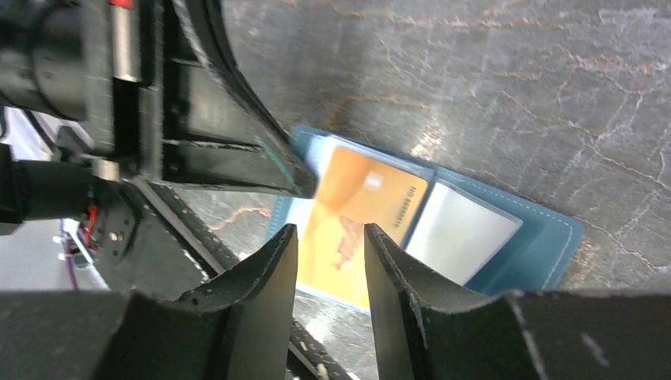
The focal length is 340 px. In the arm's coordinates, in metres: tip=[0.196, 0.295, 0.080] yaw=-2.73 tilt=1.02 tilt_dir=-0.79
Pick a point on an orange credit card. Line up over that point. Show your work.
Orange credit card: at (369, 193)
Where the gripper would land: (390, 222)
Error right in the image ≈ -0.007 m
Error up in the image ≈ 0.017 m
Image right, in the arm's axes = (cos(yaw), sin(yaw)) = (cos(-2.73), sin(-2.73)) = (-0.916, -0.400)
Image up, in the arm's axes = (-sin(yaw), cos(yaw)) = (0.400, -0.916)
Move = error right × image right + error up × image up = -0.007 × (-0.916, -0.400) + 0.017 × (0.400, -0.916) = (0.013, -0.013) m
Goal = tip + move = (0.196, 0.295) + (0.013, -0.013) = (0.209, 0.282) m
Distance to move = √(0.013² + (-0.013)²) = 0.018 m
Lined up before the move (within 0.02 m)? 0.018 < 0.02, so yes
